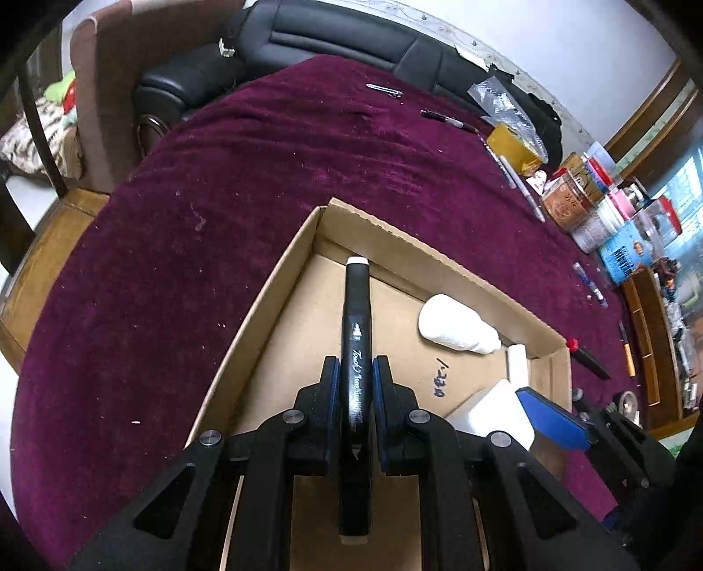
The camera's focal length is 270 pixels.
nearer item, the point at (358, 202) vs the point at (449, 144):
the point at (358, 202)
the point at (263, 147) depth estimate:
17.5 cm
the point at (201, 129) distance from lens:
16.2 cm
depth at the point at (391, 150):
23.6 cm
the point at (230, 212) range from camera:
14.5 cm
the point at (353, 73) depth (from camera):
33.1 cm
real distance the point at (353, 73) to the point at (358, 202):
33.1 cm
